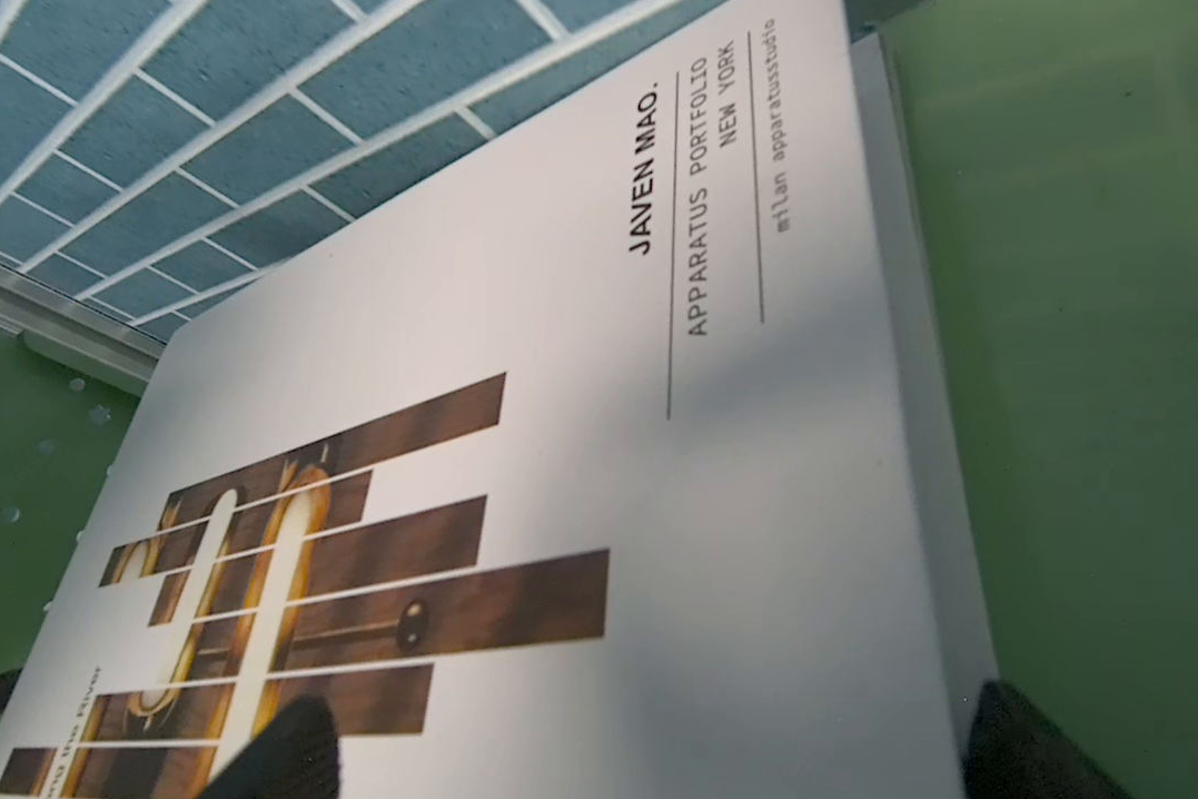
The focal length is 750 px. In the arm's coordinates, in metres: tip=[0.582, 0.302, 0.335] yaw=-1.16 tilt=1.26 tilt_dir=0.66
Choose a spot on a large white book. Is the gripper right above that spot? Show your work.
Large white book: at (534, 483)
Spot straight below the gripper: (710, 748)
Gap right in the picture ≈ -0.045 m
Gap up in the picture ≈ 0.054 m
Picture right, in the arm's axes = (cos(yaw), sin(yaw)) = (cos(-1.16), sin(-1.16)) = (0.399, -0.917)
Picture up, in the arm's axes = (-sin(yaw), cos(yaw)) = (0.917, 0.399)
Move = gap right × picture right + gap up × picture up = -0.045 × (0.399, -0.917) + 0.054 × (0.917, 0.399) = (0.032, 0.063) m
Goal = tip + move = (0.582, 0.302) + (0.032, 0.063) = (0.614, 0.365) m
Distance to move = √(0.032² + 0.063²) = 0.071 m
Lined up (within 0.02 m)? 0.071 ≥ 0.02, so no
